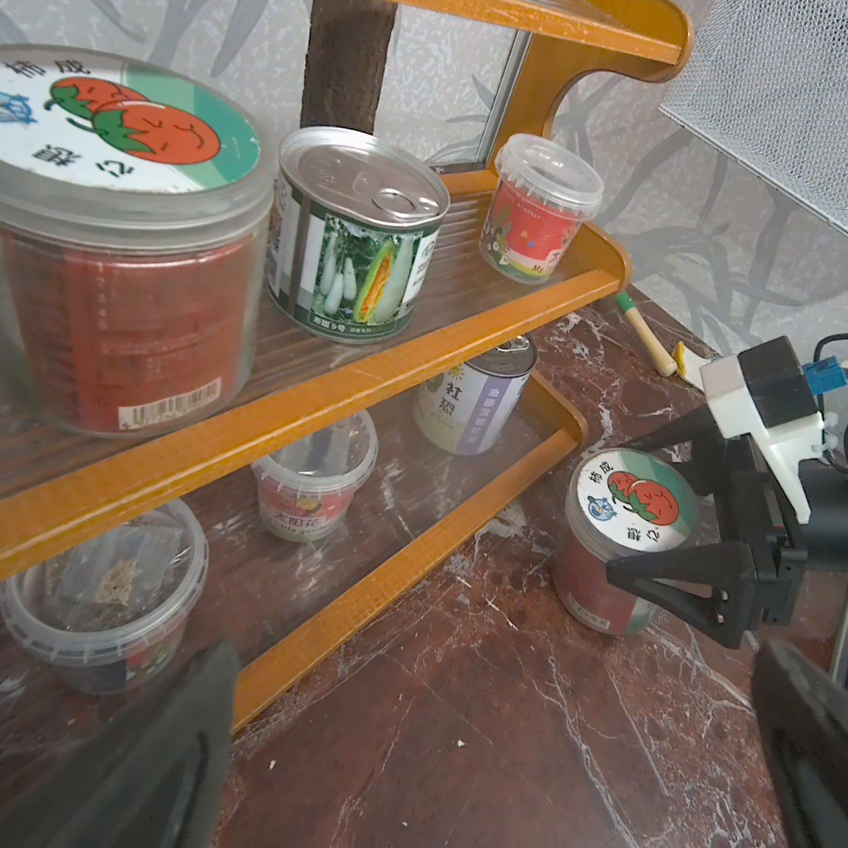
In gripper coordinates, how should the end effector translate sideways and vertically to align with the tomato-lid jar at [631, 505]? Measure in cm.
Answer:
right: 9.0 centimeters, down: 13.3 centimeters
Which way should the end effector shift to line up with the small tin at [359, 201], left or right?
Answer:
left
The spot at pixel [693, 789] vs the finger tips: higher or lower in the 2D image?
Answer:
lower
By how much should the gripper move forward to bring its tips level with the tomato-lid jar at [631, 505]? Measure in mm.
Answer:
201 millimeters
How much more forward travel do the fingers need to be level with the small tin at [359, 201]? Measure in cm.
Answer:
16.8 centimeters
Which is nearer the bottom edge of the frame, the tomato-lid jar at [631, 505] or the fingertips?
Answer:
the fingertips
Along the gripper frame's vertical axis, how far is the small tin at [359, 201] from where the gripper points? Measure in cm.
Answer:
up: 4.8 centimeters
